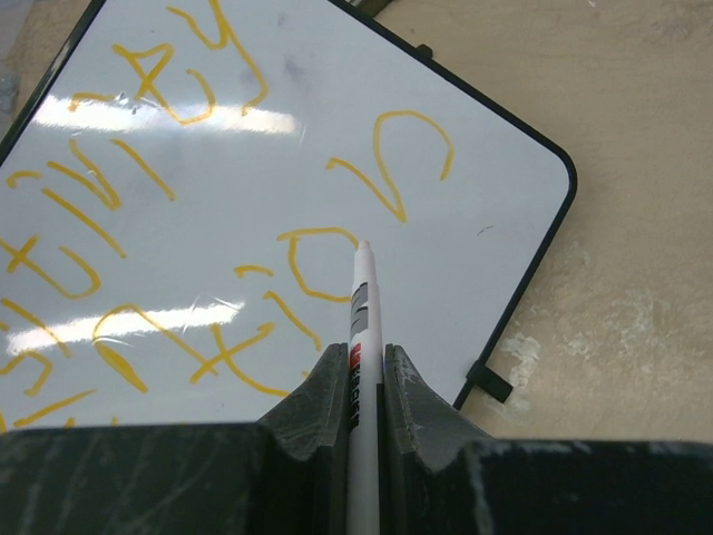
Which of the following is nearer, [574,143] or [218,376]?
[218,376]

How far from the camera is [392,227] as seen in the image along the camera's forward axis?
0.888ft

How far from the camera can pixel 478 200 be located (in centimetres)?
27.7

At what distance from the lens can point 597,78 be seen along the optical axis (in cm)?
35.9

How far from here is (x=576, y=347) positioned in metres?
0.313

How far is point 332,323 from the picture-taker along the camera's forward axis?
0.267 m

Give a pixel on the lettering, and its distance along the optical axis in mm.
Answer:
[95,226], 251 mm

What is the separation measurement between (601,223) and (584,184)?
32mm

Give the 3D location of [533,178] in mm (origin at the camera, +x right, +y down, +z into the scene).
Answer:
(104, -52, 282)

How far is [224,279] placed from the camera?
25.9cm

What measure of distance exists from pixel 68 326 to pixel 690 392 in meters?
0.356

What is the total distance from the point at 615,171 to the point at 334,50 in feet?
0.701

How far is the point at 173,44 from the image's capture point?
0.256 meters

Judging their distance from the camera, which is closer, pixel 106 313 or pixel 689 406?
pixel 106 313

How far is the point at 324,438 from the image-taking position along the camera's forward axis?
75mm

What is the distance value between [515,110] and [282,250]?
8.96 inches

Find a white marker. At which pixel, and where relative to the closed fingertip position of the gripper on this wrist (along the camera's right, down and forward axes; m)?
[362,301], offset (-0.002, -0.017, 0.005)

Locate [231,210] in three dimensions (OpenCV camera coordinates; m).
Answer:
(-0.066, -0.030, 0.259)

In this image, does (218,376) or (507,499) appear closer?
(507,499)
